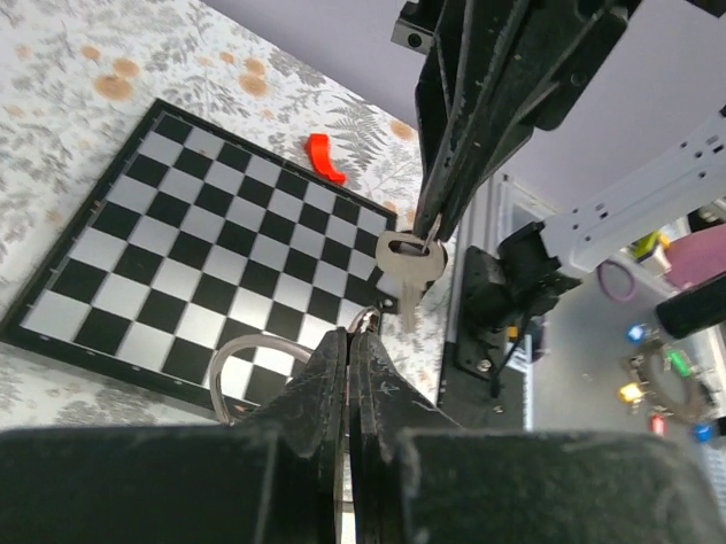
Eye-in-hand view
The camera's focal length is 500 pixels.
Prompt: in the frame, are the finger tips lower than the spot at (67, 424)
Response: no

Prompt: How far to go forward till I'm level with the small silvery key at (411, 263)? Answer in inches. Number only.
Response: 1.2

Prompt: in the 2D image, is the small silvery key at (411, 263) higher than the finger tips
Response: yes

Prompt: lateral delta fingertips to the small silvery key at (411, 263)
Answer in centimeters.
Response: 1.9 right

